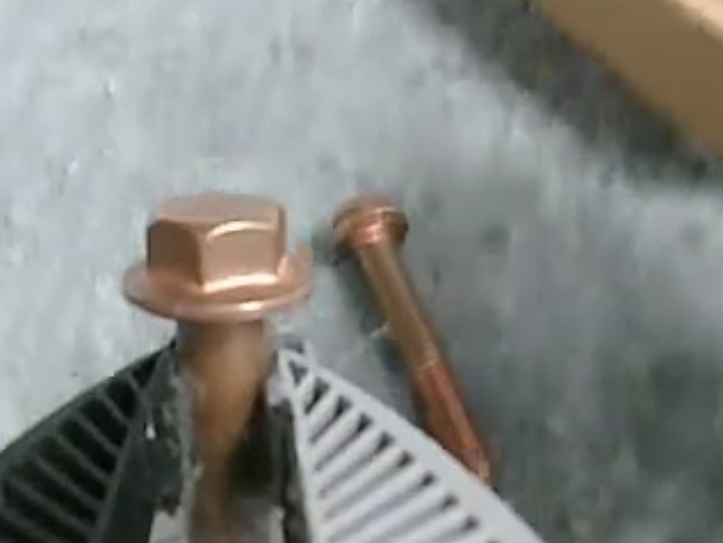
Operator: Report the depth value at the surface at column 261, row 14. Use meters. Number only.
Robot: 0.344
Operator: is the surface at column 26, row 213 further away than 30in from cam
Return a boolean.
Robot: false
